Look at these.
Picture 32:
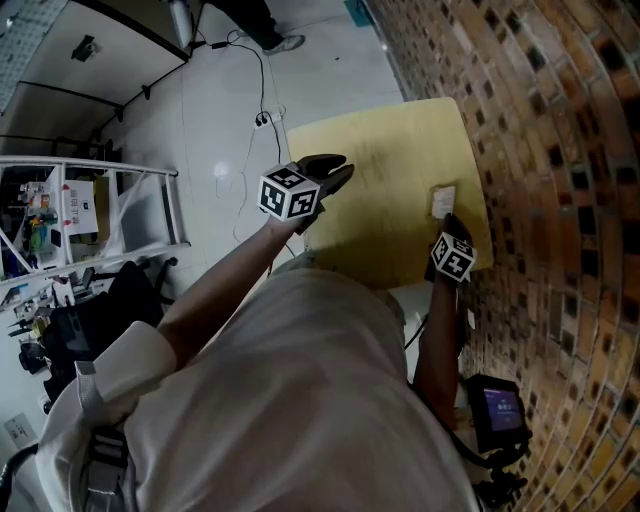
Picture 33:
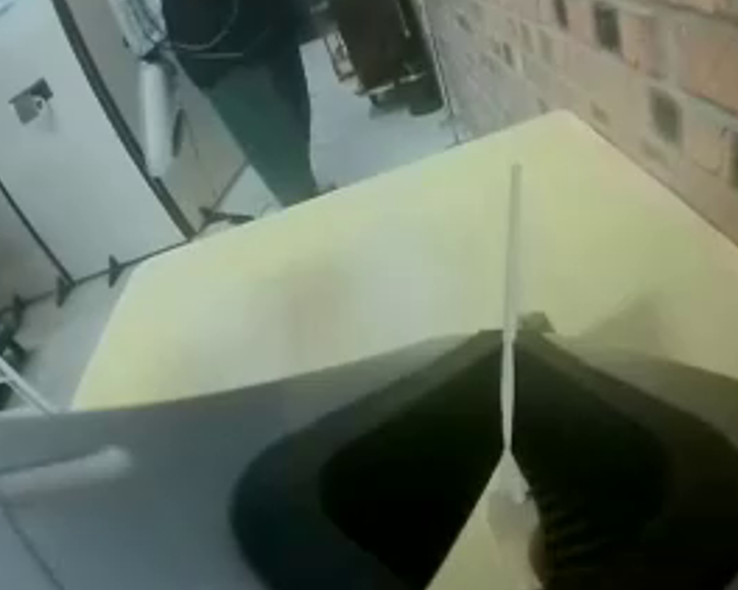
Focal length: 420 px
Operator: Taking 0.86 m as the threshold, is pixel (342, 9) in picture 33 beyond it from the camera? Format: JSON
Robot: {"estimate": true}
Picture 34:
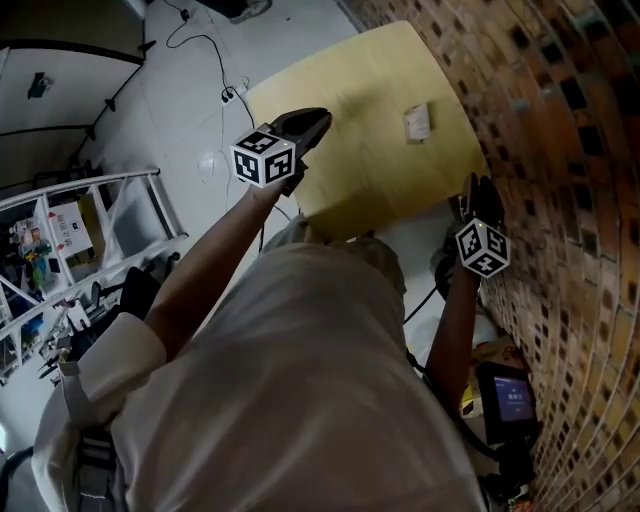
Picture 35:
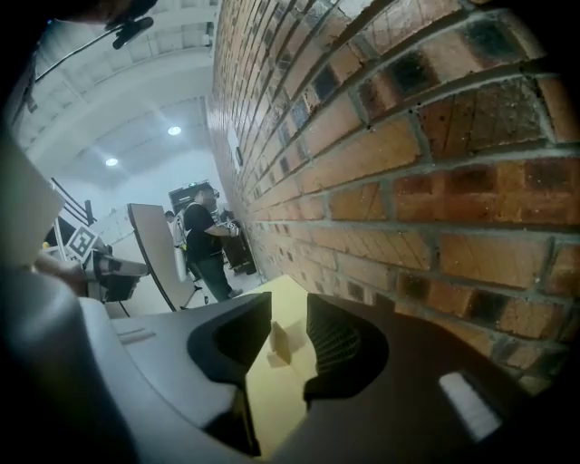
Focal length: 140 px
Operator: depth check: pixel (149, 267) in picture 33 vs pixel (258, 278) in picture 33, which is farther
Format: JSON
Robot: {"estimate": "pixel (149, 267) in picture 33"}
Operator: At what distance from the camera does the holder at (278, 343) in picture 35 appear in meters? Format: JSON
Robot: {"estimate_m": 0.304}
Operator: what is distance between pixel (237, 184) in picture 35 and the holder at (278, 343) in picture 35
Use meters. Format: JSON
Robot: {"estimate_m": 1.144}
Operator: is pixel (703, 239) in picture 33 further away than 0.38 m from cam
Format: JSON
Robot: {"estimate": false}
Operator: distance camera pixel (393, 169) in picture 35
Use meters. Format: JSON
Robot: {"estimate_m": 0.123}
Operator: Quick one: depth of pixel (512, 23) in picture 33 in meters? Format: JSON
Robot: {"estimate_m": 0.508}
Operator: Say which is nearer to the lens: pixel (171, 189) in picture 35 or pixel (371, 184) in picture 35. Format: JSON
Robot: {"estimate": "pixel (371, 184) in picture 35"}
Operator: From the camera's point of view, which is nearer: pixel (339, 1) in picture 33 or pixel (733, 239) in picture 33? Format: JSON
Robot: {"estimate": "pixel (733, 239) in picture 33"}
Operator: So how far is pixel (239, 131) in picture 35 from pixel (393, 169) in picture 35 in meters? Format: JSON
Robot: {"estimate_m": 0.699}
